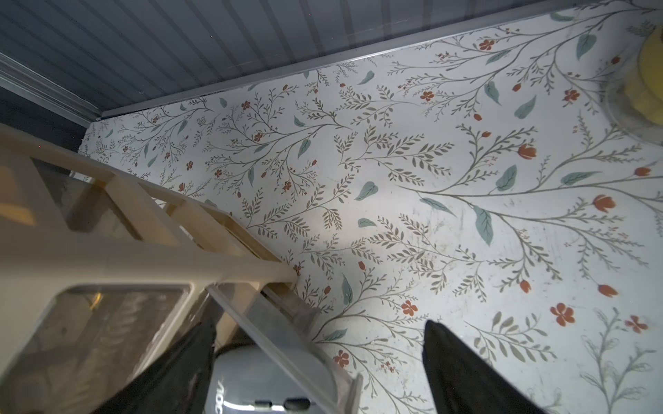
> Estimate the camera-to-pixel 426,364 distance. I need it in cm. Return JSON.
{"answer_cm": 9.0}
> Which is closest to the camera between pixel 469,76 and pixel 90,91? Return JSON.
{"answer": "pixel 469,76"}
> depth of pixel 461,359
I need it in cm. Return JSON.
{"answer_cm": 7.6}
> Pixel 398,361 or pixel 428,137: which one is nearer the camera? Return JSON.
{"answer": "pixel 398,361"}
